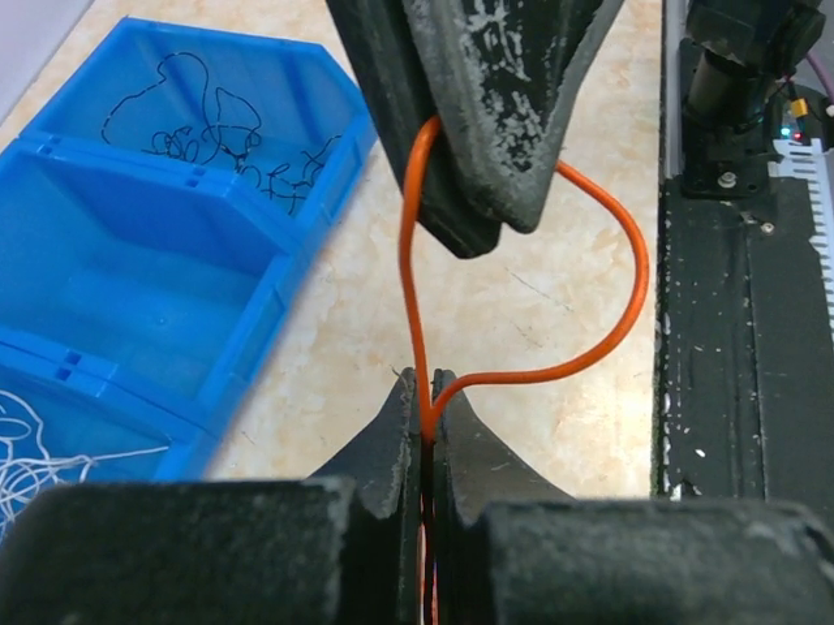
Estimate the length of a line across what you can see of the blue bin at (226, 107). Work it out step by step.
True size ≈ 25.2 cm
Opposite edges: (88, 57), (361, 169)
Size in pixels = √((361 − 88)² + (169 − 57)²) = 295 px
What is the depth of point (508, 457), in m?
0.095
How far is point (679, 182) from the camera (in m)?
0.485
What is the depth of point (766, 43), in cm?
39.5
